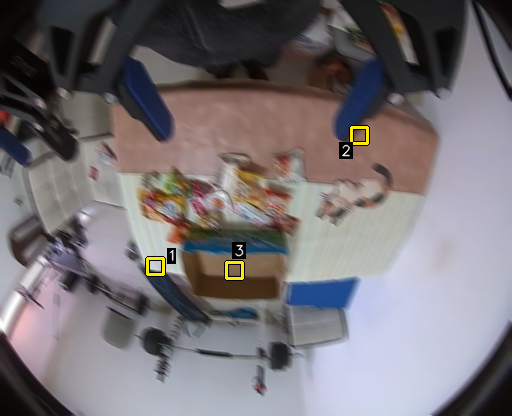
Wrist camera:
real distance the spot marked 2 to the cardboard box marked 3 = 69.8cm
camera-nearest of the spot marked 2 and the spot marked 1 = the spot marked 2
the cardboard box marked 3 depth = 79.5cm
